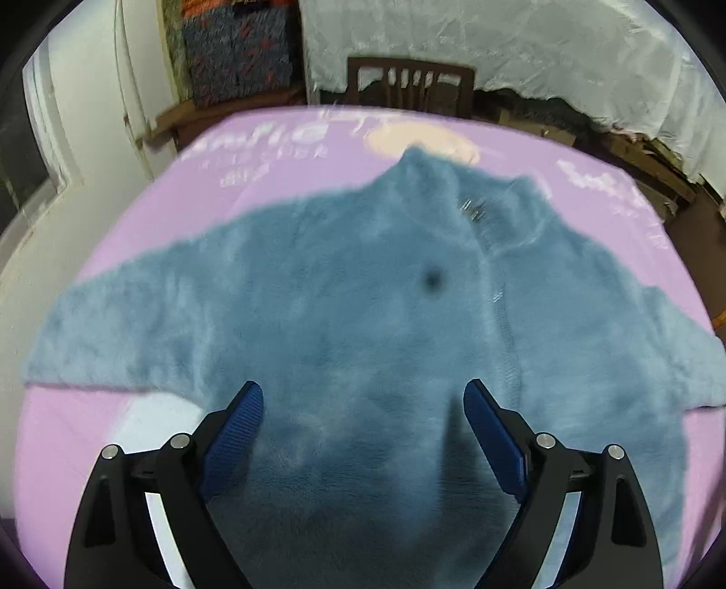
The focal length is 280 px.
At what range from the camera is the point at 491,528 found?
0.279ft

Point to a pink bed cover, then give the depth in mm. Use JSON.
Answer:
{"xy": [282, 172], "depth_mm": 270}

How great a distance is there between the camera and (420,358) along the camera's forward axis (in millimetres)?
135

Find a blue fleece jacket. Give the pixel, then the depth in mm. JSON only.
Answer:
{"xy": [363, 317], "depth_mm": 148}

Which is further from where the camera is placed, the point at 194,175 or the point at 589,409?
the point at 194,175

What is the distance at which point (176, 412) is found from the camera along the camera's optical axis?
0.126 m

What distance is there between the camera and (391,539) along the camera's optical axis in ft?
0.283

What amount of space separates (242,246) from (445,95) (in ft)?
2.653

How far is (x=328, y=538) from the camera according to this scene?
0.284ft

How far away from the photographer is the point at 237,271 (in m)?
0.164

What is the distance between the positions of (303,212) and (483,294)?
137 mm

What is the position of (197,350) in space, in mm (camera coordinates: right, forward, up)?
(-91, 132, -24)

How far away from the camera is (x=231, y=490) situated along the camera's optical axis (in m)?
0.096

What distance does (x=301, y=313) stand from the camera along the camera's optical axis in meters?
0.148

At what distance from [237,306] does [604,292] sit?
262 mm

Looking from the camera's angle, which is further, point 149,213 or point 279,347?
point 149,213

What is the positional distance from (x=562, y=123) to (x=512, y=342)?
1.133 m

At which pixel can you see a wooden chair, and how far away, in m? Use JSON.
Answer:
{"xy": [411, 86], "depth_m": 0.578}

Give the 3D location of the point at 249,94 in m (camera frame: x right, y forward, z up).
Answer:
(-0.480, 0.841, 0.895)

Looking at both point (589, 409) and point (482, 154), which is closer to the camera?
point (589, 409)
